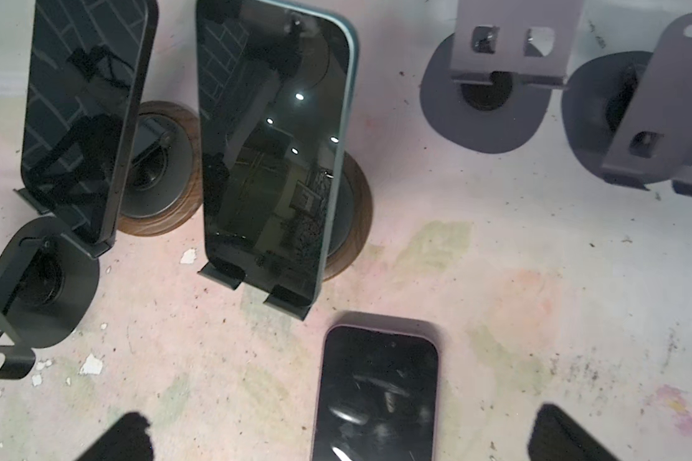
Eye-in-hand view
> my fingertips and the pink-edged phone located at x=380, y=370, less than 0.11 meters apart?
No
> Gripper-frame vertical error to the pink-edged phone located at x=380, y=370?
Down 0.119 meters
